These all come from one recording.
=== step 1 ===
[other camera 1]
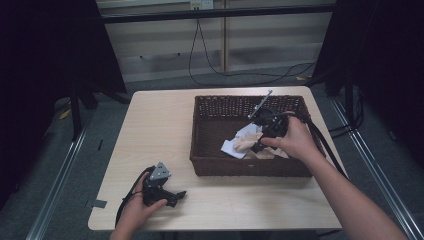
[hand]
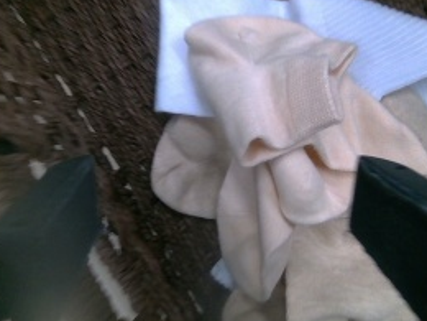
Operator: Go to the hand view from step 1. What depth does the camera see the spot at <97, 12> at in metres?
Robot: 0.212 m
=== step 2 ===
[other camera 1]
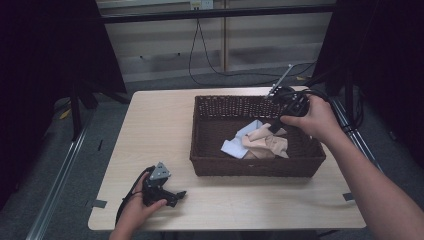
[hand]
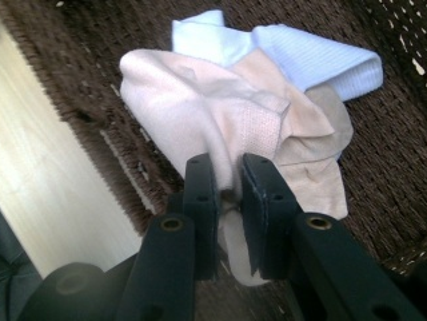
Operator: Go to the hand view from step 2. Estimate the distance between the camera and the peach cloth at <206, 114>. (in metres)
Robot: 0.132 m
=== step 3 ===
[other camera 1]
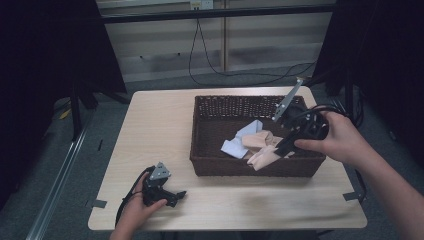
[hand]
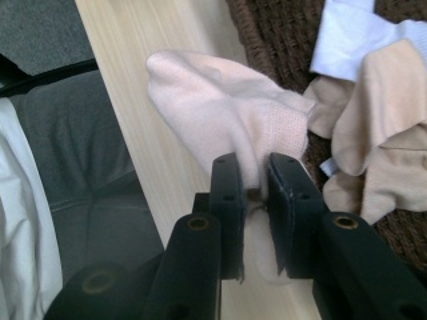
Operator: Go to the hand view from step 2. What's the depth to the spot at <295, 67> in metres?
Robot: 0.251 m
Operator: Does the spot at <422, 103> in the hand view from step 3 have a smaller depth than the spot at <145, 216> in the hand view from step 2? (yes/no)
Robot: no
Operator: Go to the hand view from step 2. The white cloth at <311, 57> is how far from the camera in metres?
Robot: 0.249 m
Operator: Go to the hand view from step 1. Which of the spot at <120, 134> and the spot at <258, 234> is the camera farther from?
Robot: the spot at <120, 134>
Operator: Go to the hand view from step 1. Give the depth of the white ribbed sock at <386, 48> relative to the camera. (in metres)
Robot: 0.191 m
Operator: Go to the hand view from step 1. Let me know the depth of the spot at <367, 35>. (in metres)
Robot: 0.193 m
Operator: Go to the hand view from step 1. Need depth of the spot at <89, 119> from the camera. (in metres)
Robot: 0.210 m
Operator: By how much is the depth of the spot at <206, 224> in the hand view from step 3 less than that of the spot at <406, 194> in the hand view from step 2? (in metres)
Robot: 0.197 m
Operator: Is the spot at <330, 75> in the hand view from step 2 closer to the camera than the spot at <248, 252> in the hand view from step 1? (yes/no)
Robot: no
